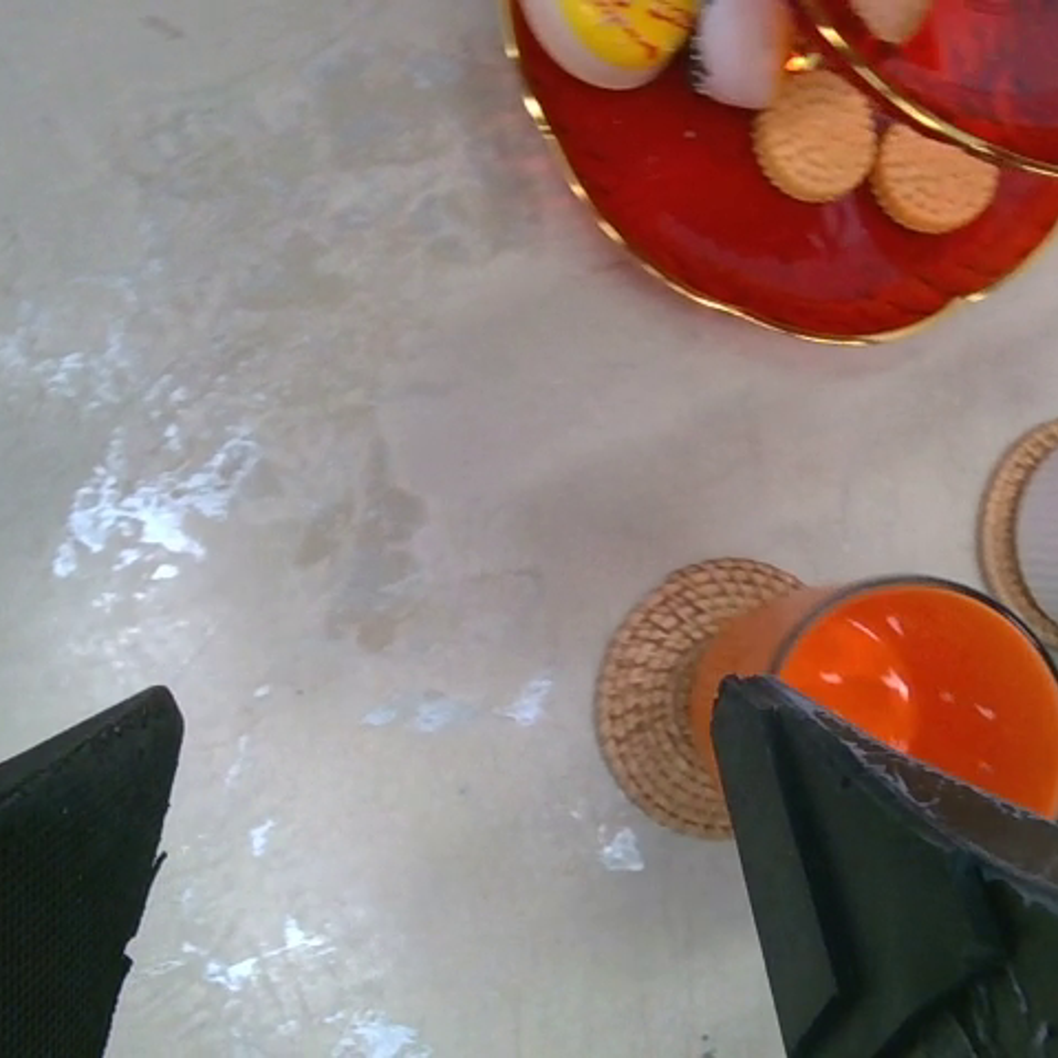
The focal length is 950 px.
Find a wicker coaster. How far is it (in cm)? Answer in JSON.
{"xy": [715, 589], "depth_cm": 36.2}
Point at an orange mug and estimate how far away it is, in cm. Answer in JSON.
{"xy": [904, 651], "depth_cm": 31.2}
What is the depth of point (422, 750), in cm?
34.3
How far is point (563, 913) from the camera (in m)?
0.355
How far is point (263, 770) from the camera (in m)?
0.332
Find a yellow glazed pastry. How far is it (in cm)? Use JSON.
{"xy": [631, 54], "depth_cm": 31.8}
